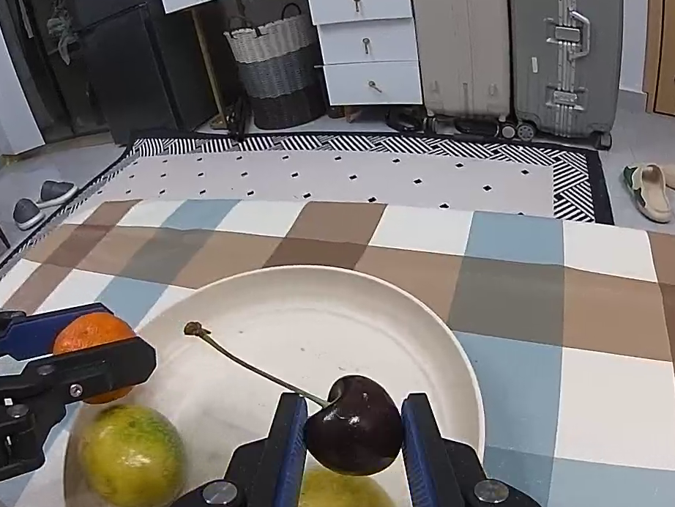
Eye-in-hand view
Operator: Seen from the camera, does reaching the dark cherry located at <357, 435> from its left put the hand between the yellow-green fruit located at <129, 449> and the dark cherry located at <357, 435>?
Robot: yes
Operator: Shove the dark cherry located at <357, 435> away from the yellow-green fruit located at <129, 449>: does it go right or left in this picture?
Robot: right
